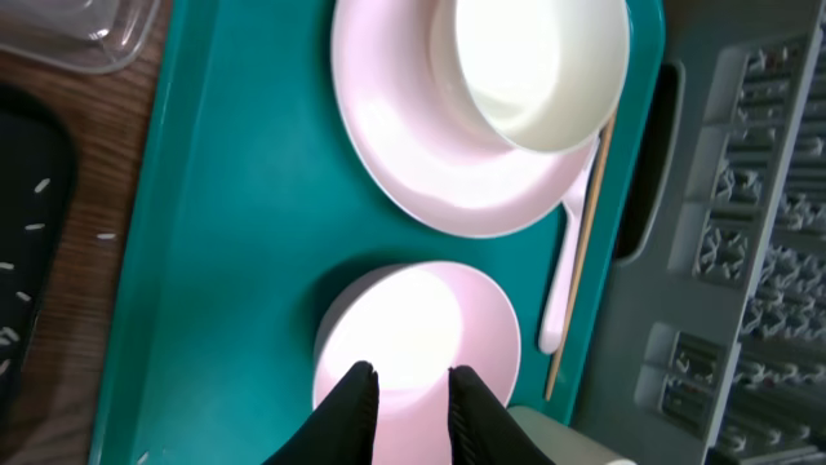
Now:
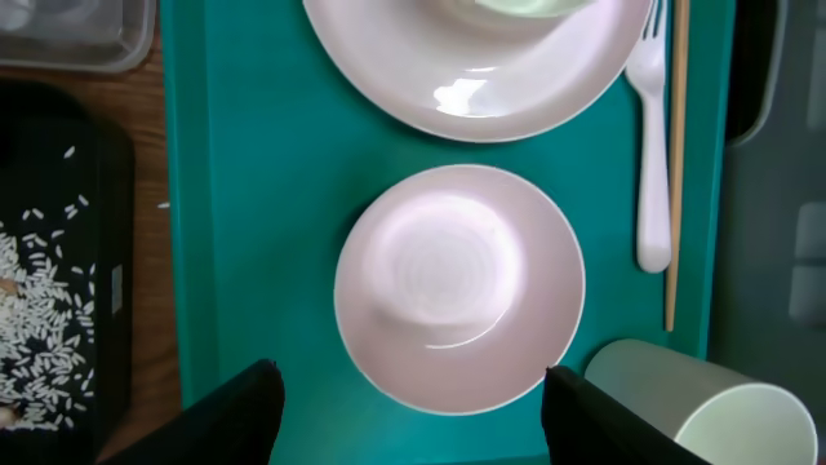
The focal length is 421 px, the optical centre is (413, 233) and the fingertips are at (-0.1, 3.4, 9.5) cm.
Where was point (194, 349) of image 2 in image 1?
[115, 401]
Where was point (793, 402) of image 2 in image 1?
out of view
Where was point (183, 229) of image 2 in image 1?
[137, 267]
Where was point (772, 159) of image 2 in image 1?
[641, 283]
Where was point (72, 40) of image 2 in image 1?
[46, 28]
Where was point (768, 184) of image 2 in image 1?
[635, 300]
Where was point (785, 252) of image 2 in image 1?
[638, 352]
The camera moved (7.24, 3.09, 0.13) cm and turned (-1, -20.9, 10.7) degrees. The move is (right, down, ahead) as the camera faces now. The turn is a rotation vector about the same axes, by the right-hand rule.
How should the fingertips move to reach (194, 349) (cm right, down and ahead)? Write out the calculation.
In image 1: (115, 401)
Lens distortion: small
With the camera's turn undone = (115, 401) rotated by (1, 20.9, -10.7) degrees = (334, 400)
Shift in x = 334 - 194 = 140 px
Pixels from centre = 334 - 413 = -79 px
Depth = (focal length * move right - pixels from centre * move ahead) / shift = (421 * 7.24 - (-79) * 0.13) / 140 = (3048.04 - (-10.27)) / 140 = 3058.31 / 140 = 21.8 cm
Right of the camera = (x - centre x) * depth / focal length = (194 - 413) * 21.8 / 421 = -11.3 cm
Down from the camera = (y - centre y) * depth / focal length = (349 - 233) * 21.8 / 421 = 6.0 cm
From the fingertips = (right, down, depth) - fingertips = (-11.3, 6.0, 21.8) - (-0.1, 3.4, 9.5) = (-11.2, 2.6, 12.3) cm
Between the fingers? no
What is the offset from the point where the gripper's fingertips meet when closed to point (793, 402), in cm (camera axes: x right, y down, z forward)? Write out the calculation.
In image 1: out of view, so can't triangulate
Depth by eye ~ 18.1 cm
Right of the camera ~ 16.5 cm
Down from the camera ~ 7.3 cm
From the fingertips = (right, down, depth) - fingertips = (16.5, 7.3, 18.1) - (-0.1, 3.4, 9.5) = (16.6, 3.9, 8.6) cm
Between the fingers? no
